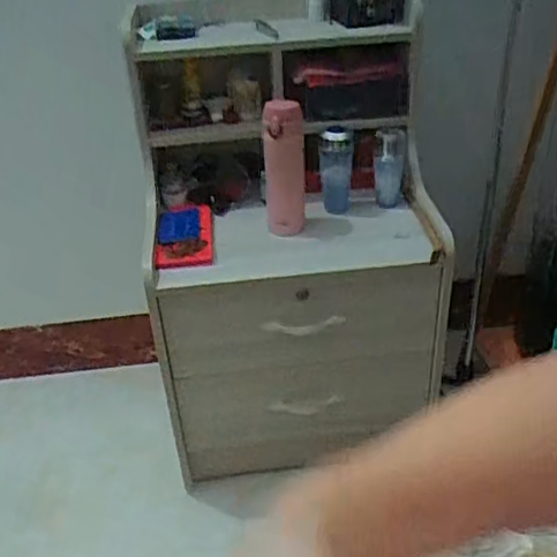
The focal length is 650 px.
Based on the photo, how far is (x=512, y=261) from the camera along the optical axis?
1443mm

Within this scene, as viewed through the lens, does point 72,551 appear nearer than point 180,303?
No

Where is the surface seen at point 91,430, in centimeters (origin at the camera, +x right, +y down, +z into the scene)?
(-39.8, 32.4, 139.3)

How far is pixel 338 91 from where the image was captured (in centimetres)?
121.3

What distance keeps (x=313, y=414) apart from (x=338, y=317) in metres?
0.23

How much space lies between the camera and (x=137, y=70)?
1074mm

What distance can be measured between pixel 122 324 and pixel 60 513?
1.494ft

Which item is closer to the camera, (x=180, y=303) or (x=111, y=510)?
(x=180, y=303)

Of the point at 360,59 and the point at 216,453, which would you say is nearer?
the point at 360,59

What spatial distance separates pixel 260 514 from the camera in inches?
51.09

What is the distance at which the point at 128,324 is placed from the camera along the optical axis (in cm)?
155.3

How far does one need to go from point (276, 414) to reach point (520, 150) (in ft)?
2.27

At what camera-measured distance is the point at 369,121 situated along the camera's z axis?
1230mm

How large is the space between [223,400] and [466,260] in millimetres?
588

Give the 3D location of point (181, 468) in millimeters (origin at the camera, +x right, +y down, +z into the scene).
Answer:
(-191, 375, 1290)

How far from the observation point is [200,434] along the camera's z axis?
1.24 metres

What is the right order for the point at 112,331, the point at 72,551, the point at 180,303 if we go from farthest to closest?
the point at 112,331 > the point at 72,551 > the point at 180,303

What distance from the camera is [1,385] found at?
161.6 cm

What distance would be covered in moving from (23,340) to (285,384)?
0.75 m

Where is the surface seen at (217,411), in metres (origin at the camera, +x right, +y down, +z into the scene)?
(-0.113, 0.245, 1.211)

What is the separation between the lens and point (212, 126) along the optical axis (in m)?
1.18

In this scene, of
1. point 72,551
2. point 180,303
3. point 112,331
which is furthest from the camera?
point 112,331

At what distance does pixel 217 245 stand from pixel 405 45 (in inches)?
18.37
